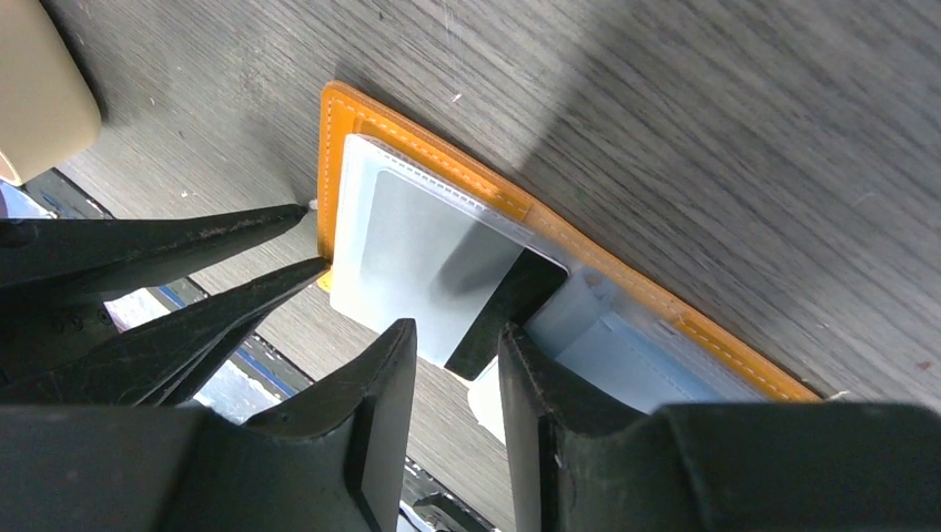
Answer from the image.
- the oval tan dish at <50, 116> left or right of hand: left
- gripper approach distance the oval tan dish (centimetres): 8.7
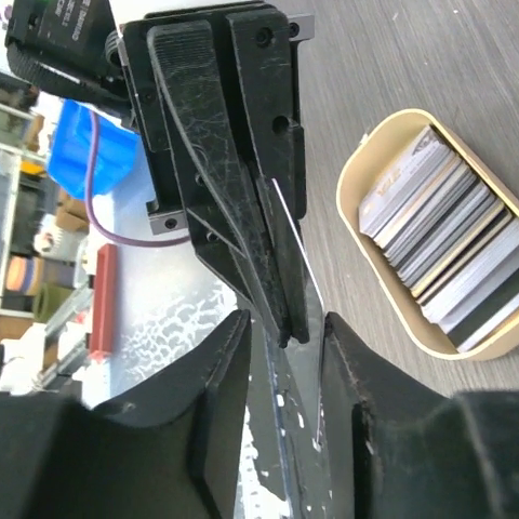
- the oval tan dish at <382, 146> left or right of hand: right
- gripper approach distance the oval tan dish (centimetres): 23.1
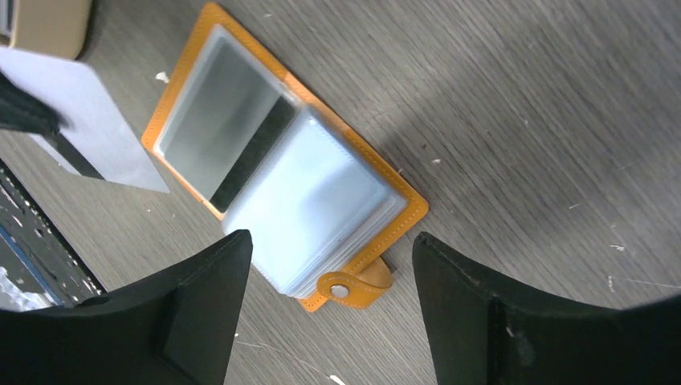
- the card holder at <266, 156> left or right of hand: left
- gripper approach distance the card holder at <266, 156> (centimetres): 5.8
